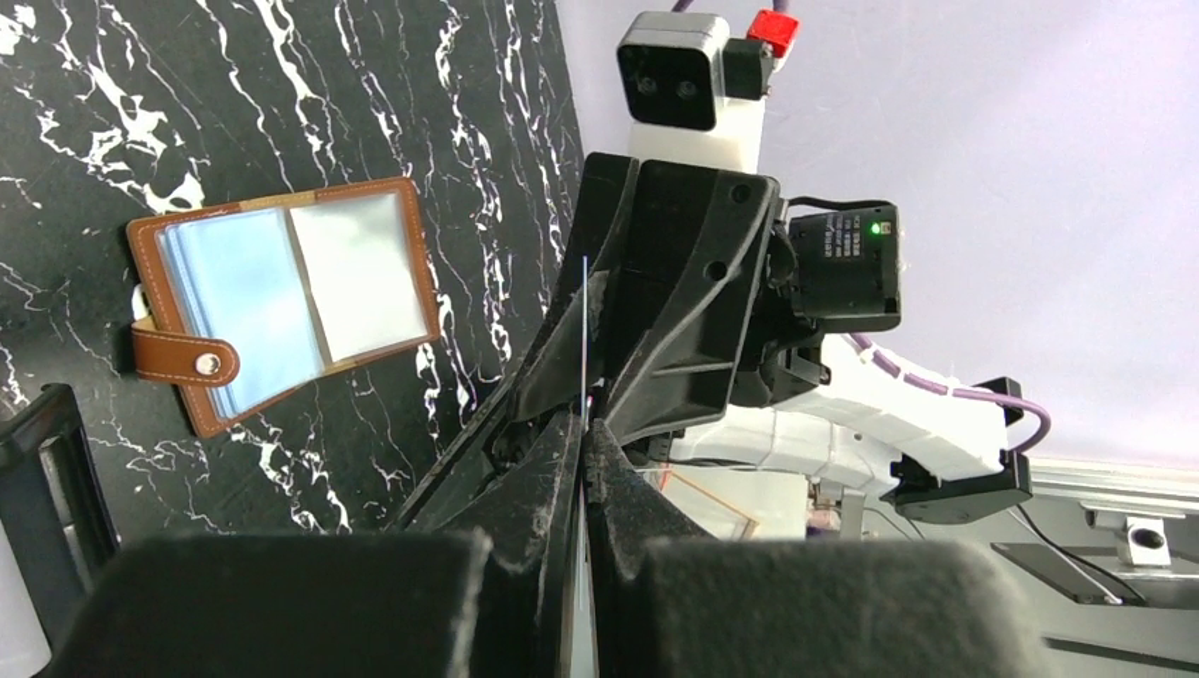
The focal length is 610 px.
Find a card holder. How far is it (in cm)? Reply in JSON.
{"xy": [289, 283], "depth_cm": 32.9}
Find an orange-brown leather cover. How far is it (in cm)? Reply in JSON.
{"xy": [168, 352], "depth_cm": 25.8}
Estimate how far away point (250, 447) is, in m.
0.318
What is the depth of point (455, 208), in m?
0.485
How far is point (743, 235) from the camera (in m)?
0.230
